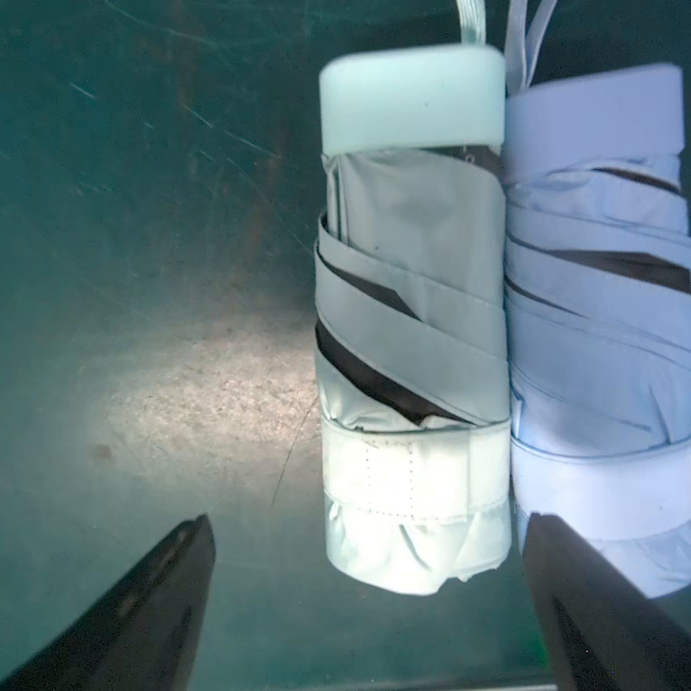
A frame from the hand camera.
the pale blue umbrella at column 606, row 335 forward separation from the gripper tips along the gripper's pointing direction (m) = 0.040
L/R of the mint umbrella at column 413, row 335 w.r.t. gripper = right
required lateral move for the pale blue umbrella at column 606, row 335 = right
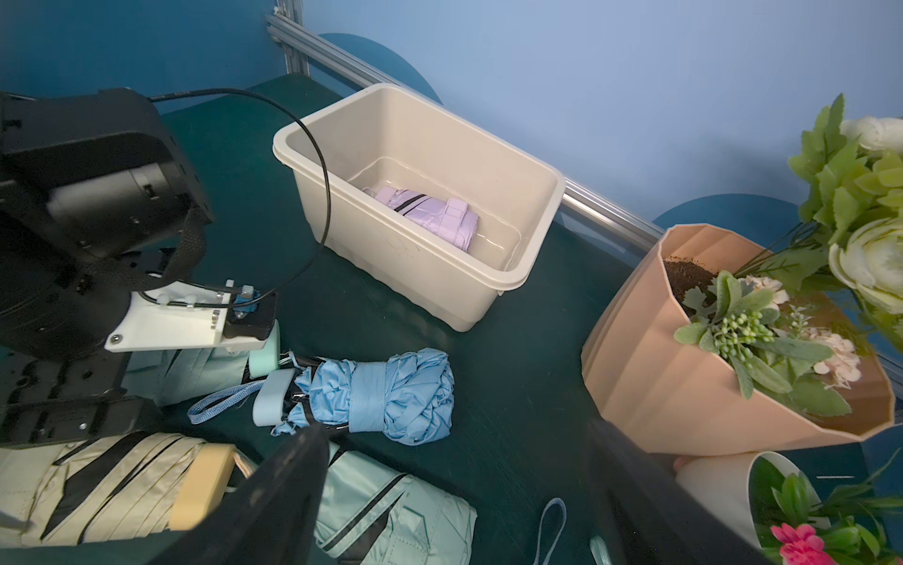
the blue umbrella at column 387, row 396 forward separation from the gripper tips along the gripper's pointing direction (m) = 0.150
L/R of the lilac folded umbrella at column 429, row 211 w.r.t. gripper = left
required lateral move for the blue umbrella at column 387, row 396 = left
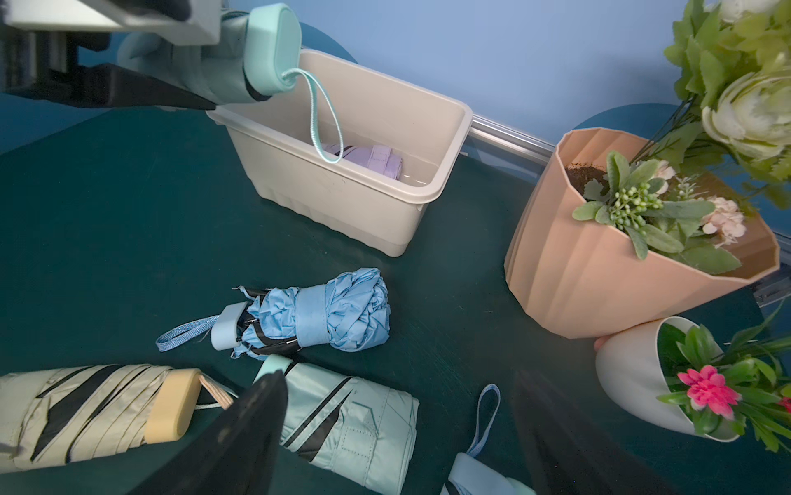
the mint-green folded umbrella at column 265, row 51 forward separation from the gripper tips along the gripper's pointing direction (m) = 0.154
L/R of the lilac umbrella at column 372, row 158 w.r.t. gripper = left
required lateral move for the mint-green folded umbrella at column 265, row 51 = left
